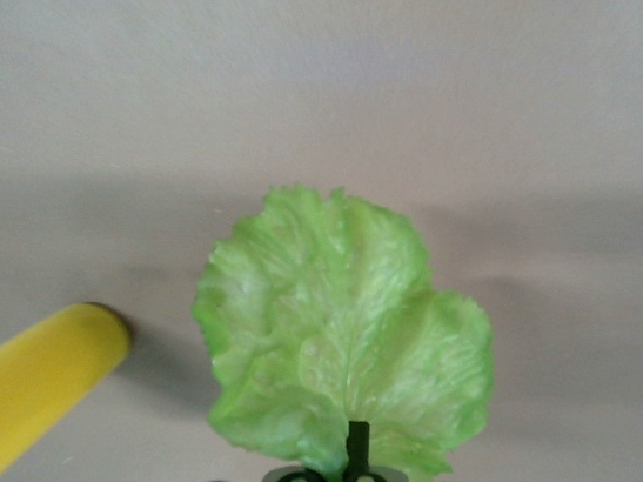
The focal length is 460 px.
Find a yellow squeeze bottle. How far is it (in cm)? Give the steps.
Position in the image: (49, 365)
Edge pixels: (7, 341), (70, 408)
Size in the image = √((70 - 7)² + (408 - 341)²) = 92 px
Real size ≈ 4.7 cm
Depth = focal length × real size / size in the image = 460 × 4.7 / 92 = 23.5 cm
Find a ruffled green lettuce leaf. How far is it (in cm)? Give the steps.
Position in the image: (329, 329)
Edge pixels: (197, 284), (489, 390)
Size in the image = √((489 - 197)² + (390 - 284)²) = 311 px
Real size ≈ 9.8 cm
Depth = focal length × real size / size in the image = 460 × 9.8 / 311 = 14.5 cm
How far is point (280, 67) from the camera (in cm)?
22.3
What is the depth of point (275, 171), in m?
0.242
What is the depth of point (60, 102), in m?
0.240
